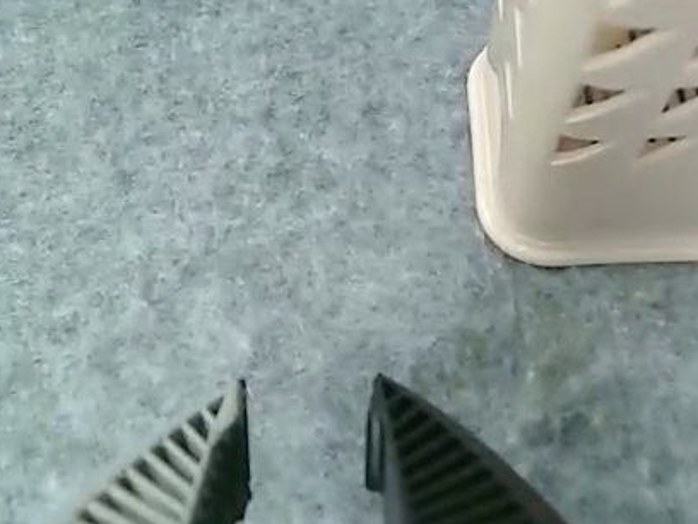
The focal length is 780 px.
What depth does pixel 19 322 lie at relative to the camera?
0.20m

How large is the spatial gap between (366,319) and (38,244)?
9.1cm

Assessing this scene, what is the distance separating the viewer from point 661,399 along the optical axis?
0.18 meters

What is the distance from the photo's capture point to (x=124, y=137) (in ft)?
0.72

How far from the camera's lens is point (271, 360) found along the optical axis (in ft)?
0.63

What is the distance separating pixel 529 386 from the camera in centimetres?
18.7

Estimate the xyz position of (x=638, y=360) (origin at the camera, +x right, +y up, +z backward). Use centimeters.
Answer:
(6.9, -2.3, -18.8)

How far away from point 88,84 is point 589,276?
0.15m

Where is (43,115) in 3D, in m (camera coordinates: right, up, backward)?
(-0.089, 0.043, -0.223)

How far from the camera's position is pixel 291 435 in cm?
18.4

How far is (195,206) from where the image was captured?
0.21 metres

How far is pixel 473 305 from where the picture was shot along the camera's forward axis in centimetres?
19.5

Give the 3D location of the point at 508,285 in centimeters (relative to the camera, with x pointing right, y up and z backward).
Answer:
(4.0, -0.6, -19.6)

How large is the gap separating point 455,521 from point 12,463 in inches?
5.01

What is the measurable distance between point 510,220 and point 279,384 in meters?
0.07

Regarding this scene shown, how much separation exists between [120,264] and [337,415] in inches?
2.77

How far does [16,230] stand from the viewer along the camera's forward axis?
209 mm

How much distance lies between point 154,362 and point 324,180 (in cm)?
6.5
